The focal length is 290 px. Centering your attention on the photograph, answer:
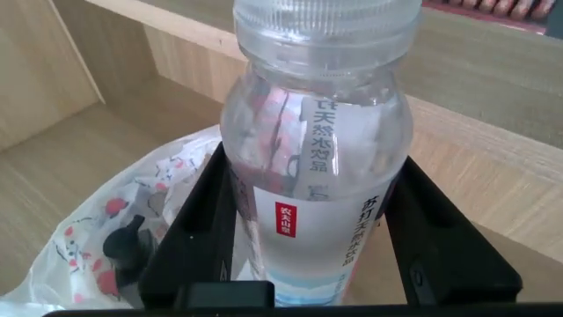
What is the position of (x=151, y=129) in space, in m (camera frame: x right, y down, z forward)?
(-0.238, -0.049, 0.542)

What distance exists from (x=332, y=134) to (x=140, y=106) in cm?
59.8

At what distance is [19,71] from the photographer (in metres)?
0.47

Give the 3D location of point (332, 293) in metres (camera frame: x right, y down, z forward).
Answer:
(0.024, 0.062, 0.129)

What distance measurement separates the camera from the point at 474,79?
0.23 meters

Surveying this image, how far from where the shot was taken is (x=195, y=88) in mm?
608

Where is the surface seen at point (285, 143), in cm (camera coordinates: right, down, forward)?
(0.2, -0.4, 7.7)

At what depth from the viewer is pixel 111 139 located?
528mm

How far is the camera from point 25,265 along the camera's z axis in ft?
1.24

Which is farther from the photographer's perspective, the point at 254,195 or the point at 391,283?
the point at 391,283

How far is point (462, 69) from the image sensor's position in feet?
0.80

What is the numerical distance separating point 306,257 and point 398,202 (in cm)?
3.8

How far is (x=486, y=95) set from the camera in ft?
0.72

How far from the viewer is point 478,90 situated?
0.732ft

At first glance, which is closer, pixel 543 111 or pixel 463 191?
pixel 543 111

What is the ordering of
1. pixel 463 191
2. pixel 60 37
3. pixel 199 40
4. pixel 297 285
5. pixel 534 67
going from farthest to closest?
pixel 60 37
pixel 463 191
pixel 199 40
pixel 534 67
pixel 297 285

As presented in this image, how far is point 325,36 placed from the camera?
6.2cm

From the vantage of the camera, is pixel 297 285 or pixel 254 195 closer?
pixel 254 195

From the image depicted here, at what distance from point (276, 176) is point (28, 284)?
32.3cm

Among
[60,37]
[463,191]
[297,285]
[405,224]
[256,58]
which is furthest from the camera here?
[60,37]

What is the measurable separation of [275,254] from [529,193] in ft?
1.28

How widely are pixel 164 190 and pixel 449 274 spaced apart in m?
0.38
